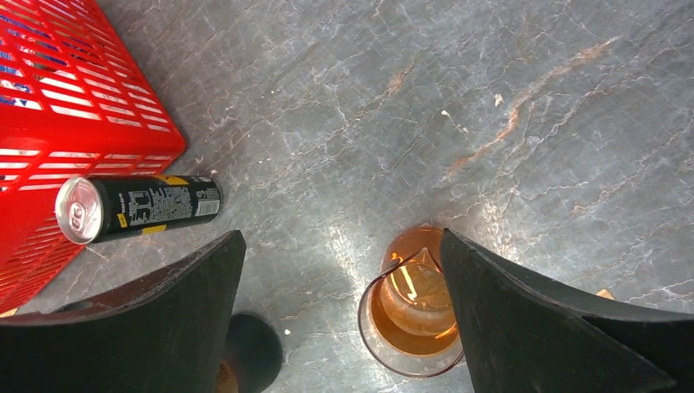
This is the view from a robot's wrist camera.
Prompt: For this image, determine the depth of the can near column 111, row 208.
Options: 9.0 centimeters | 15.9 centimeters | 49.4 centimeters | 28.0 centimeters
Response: 28.0 centimeters

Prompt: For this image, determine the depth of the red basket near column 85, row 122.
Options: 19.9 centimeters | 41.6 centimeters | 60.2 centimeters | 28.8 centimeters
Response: 28.8 centimeters

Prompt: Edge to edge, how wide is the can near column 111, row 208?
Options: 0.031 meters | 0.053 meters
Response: 0.053 meters

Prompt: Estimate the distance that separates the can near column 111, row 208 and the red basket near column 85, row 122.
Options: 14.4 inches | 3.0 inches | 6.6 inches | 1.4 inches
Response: 3.0 inches

